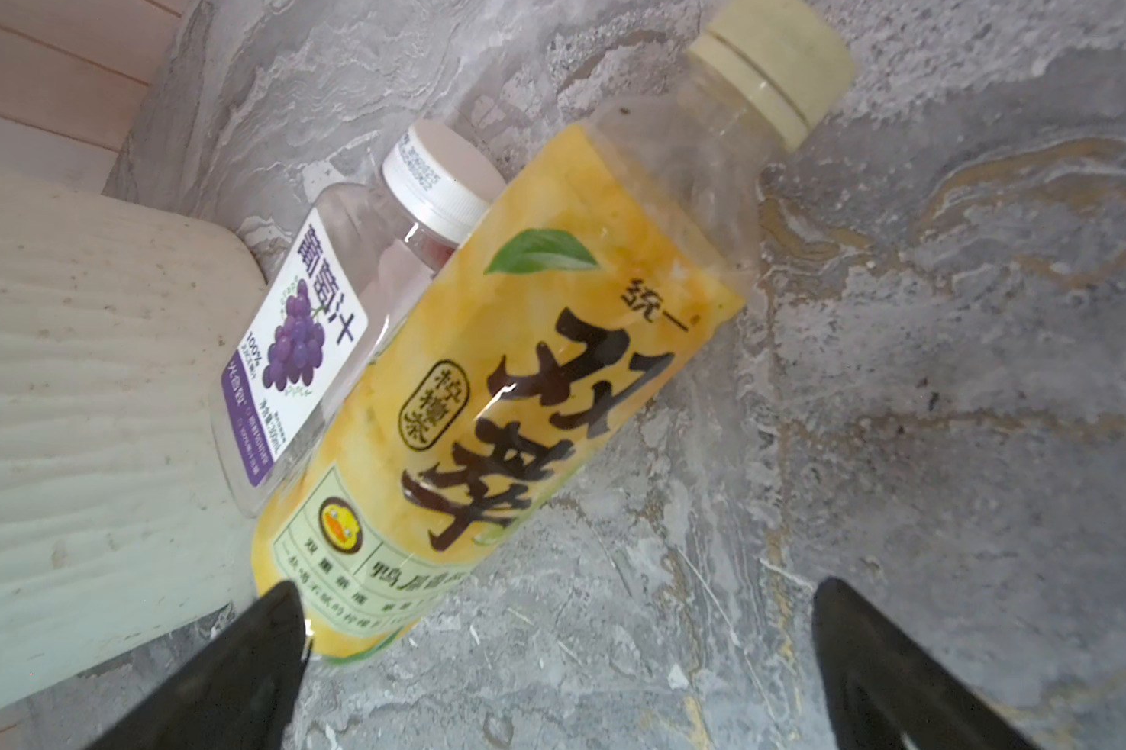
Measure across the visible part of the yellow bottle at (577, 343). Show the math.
True size ≈ 5.2 cm
Endpoints: (470, 236), (640, 406)
Apparent size = √((640 - 470)² + (406 - 236)²) = 240 px
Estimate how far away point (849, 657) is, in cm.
8.5
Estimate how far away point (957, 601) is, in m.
0.110
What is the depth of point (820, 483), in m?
0.125
